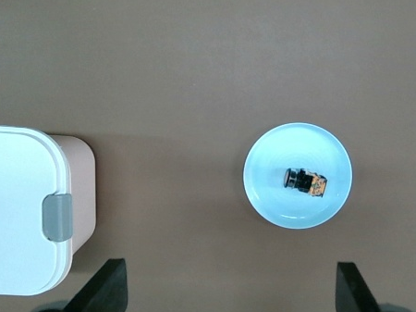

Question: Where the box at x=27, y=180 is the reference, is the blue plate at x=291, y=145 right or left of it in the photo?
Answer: Right.

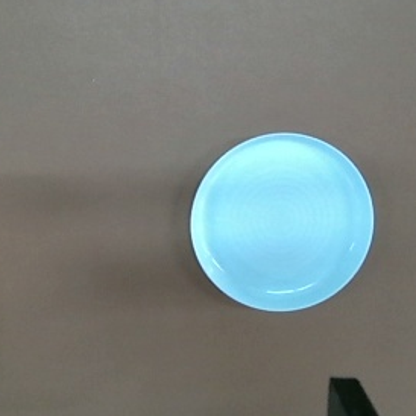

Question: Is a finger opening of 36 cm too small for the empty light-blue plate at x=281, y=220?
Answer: No.

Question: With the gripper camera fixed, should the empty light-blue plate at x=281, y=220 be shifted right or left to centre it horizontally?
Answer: Left.

